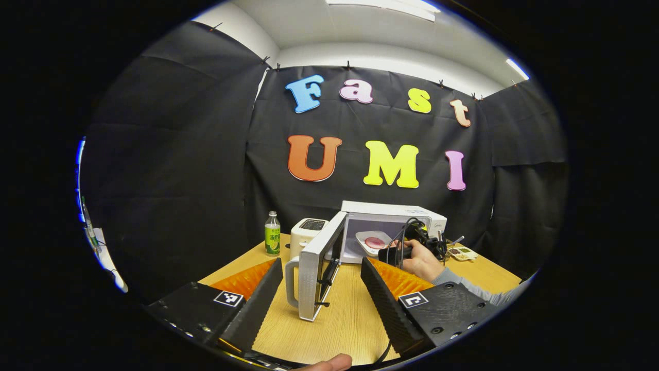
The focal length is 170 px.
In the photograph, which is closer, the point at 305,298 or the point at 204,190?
the point at 305,298

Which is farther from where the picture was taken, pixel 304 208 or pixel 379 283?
pixel 304 208

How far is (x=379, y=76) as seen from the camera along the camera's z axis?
835 millimetres

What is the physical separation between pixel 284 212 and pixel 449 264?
0.906 m

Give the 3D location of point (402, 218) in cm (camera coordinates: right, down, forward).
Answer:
(25.3, 11.3, 50.1)

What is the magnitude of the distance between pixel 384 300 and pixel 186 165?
88.4 cm

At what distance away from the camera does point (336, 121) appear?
2.892 ft

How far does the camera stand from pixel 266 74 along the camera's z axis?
0.869m

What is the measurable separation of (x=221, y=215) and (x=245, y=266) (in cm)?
45.9

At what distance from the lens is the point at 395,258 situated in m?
0.298

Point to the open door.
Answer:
(322, 265)

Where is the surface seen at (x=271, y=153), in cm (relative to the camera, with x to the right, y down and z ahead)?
(-32.7, -23.5, 90.0)

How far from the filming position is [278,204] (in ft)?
2.989

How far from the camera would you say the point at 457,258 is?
0.507 m

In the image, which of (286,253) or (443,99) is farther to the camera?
(443,99)

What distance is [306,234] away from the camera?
50.6 cm

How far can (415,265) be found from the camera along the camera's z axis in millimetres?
256

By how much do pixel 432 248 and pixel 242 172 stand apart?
0.973m
